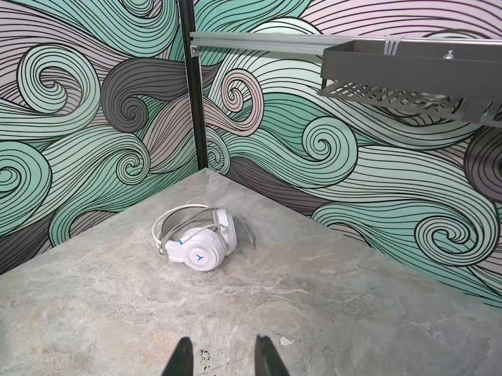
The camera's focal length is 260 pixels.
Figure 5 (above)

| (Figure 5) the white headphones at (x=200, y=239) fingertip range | 431 mm |
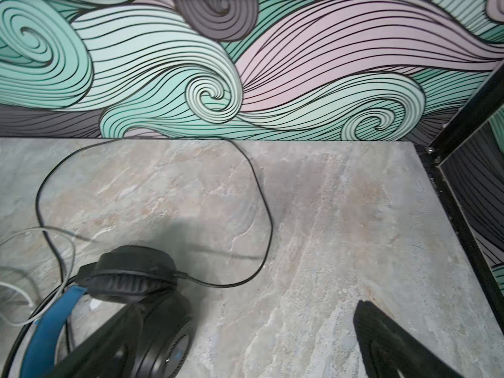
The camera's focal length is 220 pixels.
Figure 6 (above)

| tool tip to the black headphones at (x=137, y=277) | 200 mm |
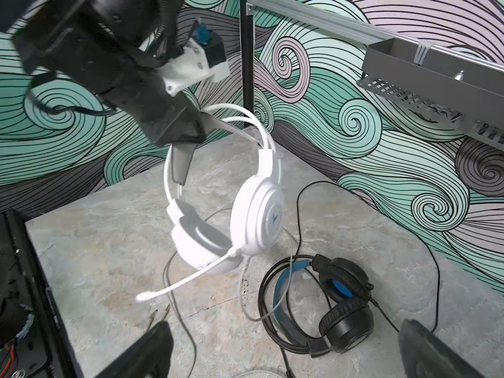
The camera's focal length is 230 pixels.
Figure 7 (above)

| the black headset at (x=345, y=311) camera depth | 392 mm |
